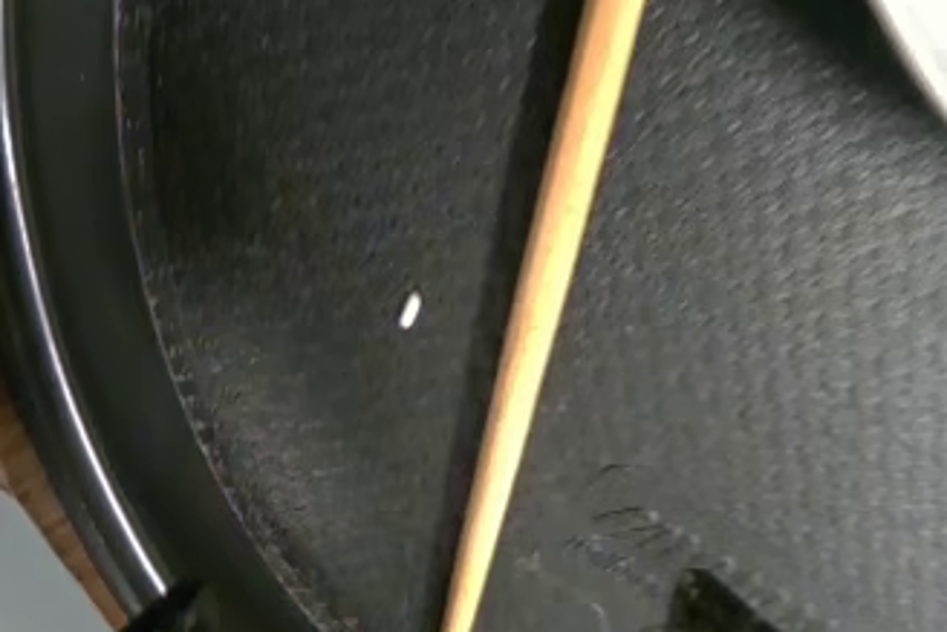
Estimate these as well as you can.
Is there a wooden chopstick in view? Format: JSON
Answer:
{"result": true}
